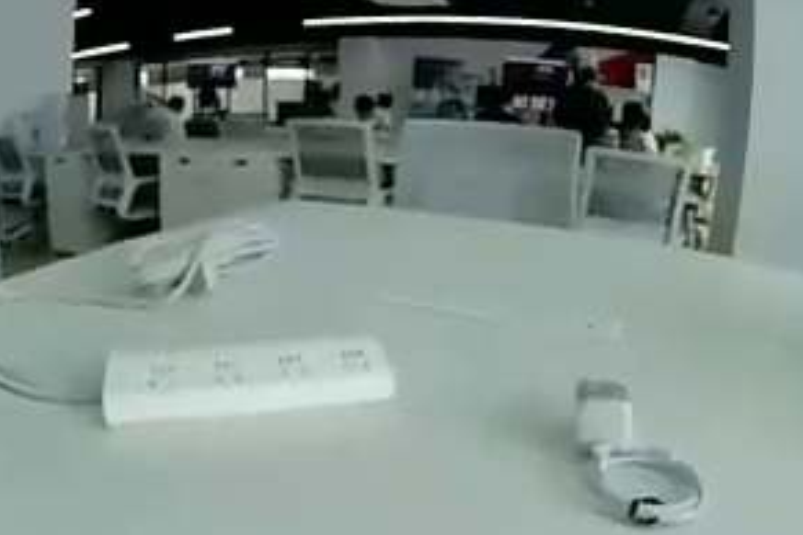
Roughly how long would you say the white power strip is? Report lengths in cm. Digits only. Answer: 19.8
